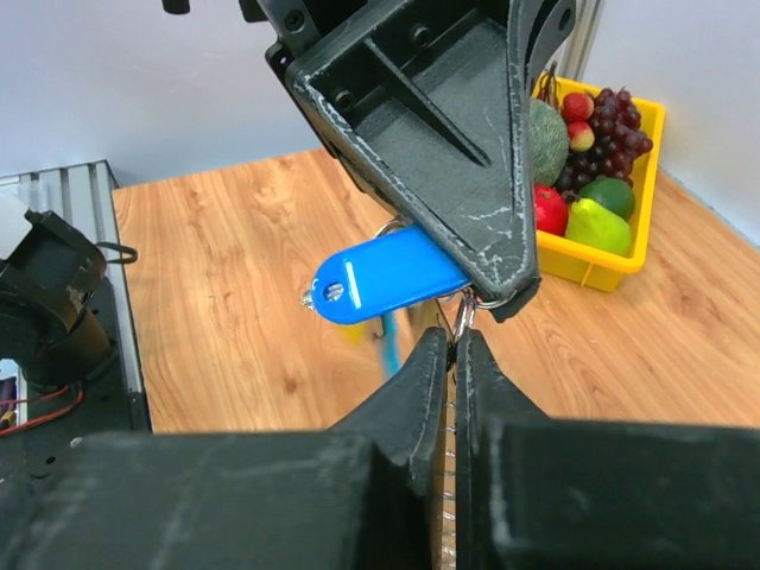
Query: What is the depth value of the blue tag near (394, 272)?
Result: 133 mm
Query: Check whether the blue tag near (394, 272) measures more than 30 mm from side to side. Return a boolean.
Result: false
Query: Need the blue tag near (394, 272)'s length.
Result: 38 mm
